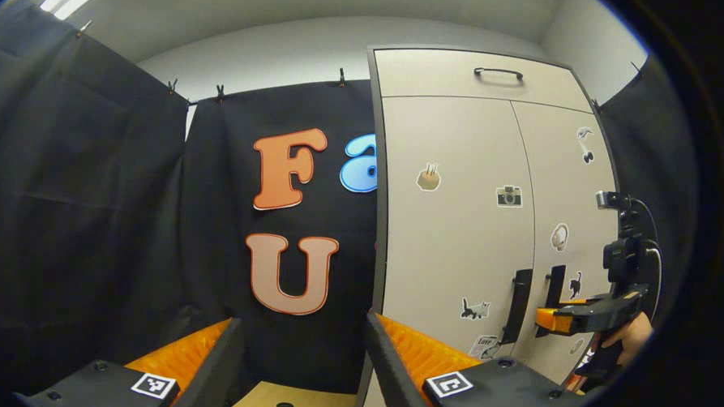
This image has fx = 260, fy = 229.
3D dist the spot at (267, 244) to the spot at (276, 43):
213cm
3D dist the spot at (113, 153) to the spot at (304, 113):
67cm
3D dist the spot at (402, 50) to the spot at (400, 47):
2cm
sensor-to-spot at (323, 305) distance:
77cm
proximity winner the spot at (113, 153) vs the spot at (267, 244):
the spot at (113, 153)
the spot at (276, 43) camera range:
184cm
